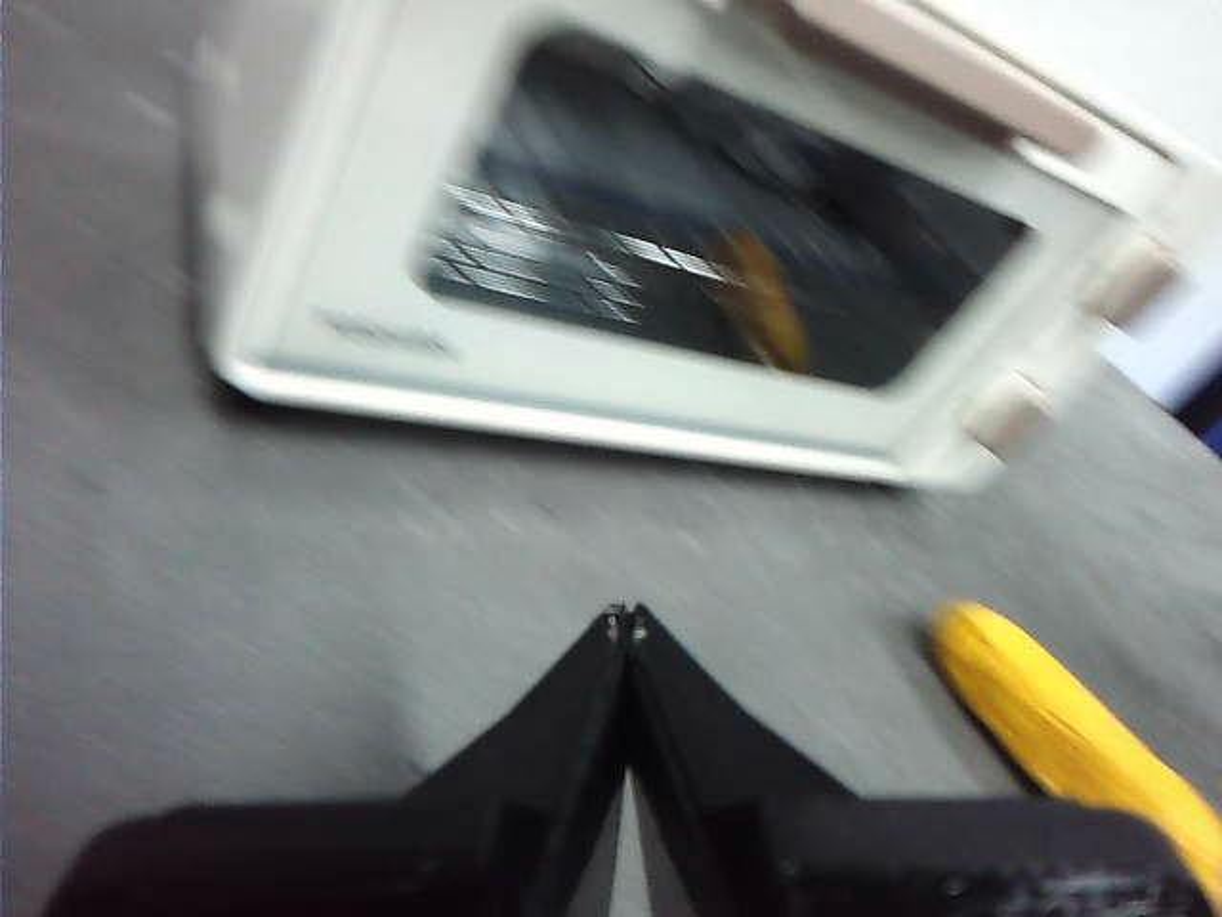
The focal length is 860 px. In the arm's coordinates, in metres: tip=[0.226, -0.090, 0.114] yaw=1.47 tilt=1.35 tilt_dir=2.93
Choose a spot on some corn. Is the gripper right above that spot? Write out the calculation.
Corn: at (1070, 726)
Spot straight below the gripper: below the picture
Error right in the picture ≈ 0.220 m
Error up in the picture ≈ 0.123 m
Picture right, in the arm's axes = (cos(yaw), sin(yaw)) = (cos(1.47), sin(1.47)) = (0.101, 0.995)
Picture up, in the arm's axes = (-sin(yaw), cos(yaw)) = (-0.995, 0.101)
Move = error right · picture right + error up · picture up = 0.220 · (0.101, 0.995) + 0.123 · (-0.995, 0.101) = (-0.100, 0.231) m
New position = tip + move = (0.226, -0.090) + (-0.100, 0.231) = (0.126, 0.141) m
Length of the move = √((-0.100)² + 0.231²) = 0.252 m
Lined up (within 0.02 m)? 0.252 ≥ 0.02, so no
